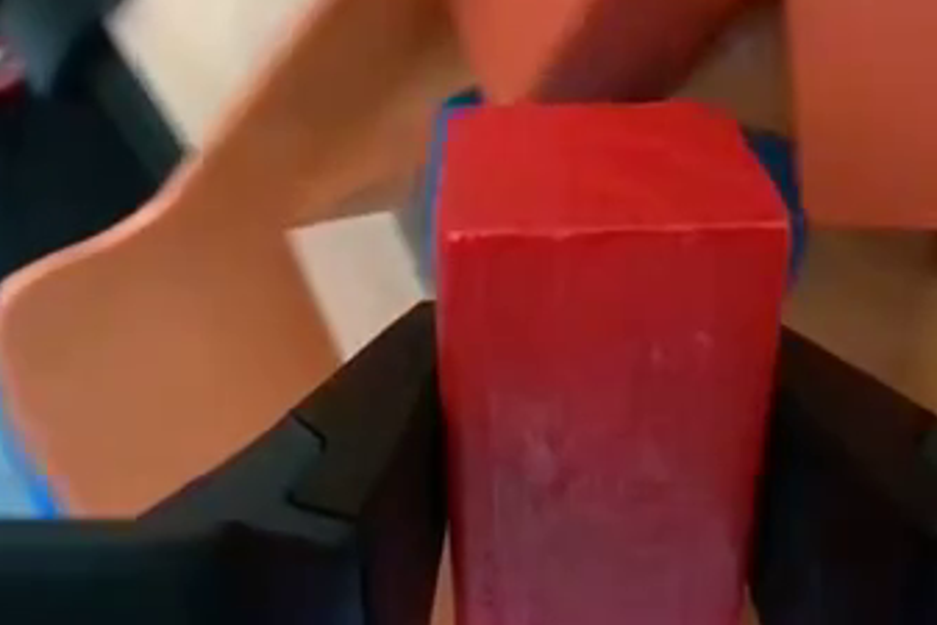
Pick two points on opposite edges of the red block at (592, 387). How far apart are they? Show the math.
True size ≈ 2.9 cm
Edges: (440, 387), (771, 387)
Size in pixels = 771 - 440 = 331 px
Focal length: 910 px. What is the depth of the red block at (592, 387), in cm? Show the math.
Distance = focal length * true size / size in pixels = 910 * 2.9 / 331 = 8.0 cm
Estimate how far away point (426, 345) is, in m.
0.090
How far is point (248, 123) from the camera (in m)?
0.156
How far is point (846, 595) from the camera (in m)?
0.070
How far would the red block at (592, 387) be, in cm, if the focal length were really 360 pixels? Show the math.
Distance = focal length * true size / size in pixels = 360 * 2.9 / 331 = 3.2 cm
